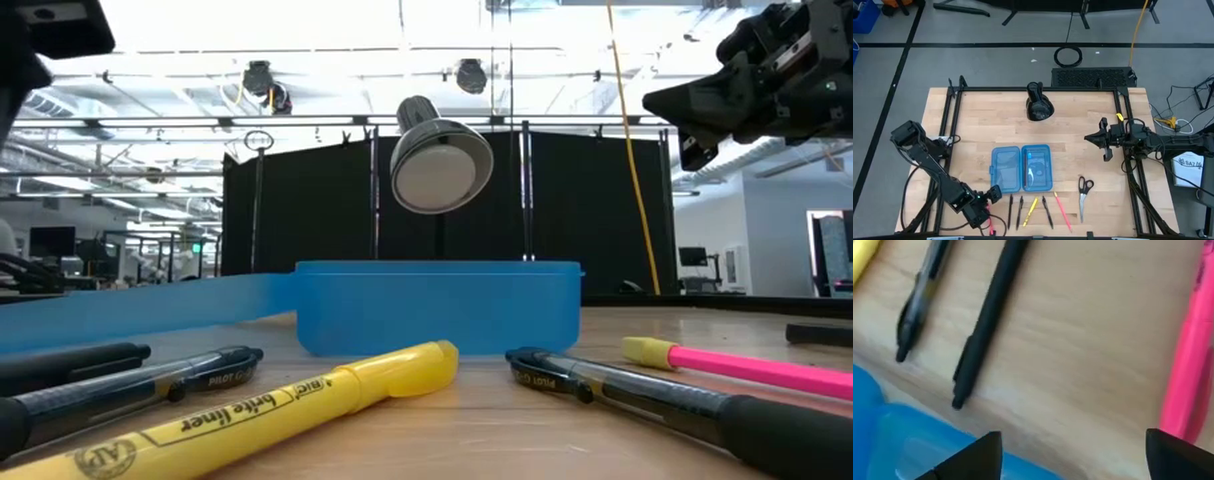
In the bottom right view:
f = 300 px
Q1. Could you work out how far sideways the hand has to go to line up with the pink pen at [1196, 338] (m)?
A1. Just about 0.051 m right.

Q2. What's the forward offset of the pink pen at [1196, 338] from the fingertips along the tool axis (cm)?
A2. Something like 2.1 cm.

